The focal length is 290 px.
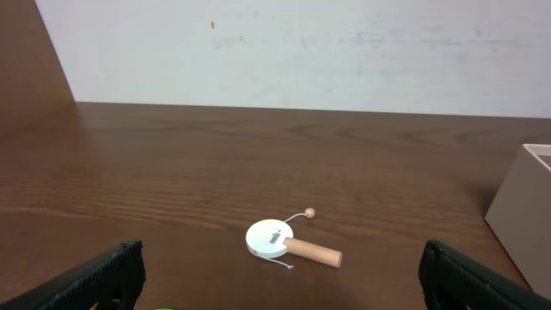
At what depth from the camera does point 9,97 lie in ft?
1.74

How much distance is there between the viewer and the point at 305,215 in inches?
13.36

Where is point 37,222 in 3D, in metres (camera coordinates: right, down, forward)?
(-0.280, 0.079, 0.338)

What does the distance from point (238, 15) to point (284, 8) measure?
0.09 metres

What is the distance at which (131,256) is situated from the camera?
0.09 m

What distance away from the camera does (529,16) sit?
0.47m

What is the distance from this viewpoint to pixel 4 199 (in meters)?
0.38

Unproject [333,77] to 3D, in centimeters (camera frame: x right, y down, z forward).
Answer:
(11.1, -15.0, 55.7)

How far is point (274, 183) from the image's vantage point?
39.5 cm

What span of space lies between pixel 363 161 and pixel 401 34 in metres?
0.25

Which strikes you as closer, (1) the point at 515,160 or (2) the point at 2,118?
(1) the point at 515,160

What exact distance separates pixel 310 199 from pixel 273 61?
11.97 inches

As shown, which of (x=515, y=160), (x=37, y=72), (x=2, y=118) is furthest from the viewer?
(x=37, y=72)

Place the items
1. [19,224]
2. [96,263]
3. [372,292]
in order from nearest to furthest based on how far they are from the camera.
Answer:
[96,263], [372,292], [19,224]

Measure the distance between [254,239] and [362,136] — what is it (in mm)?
293

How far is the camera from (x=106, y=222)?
13.24 inches

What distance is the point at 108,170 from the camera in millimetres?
428

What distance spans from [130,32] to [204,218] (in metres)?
0.43

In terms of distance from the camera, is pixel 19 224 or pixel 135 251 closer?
pixel 135 251

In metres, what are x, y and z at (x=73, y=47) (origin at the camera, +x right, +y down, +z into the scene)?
(-0.415, -0.221, 0.591)

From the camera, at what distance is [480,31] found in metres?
0.48

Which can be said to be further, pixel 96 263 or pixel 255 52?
pixel 255 52

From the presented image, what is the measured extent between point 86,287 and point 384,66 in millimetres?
562
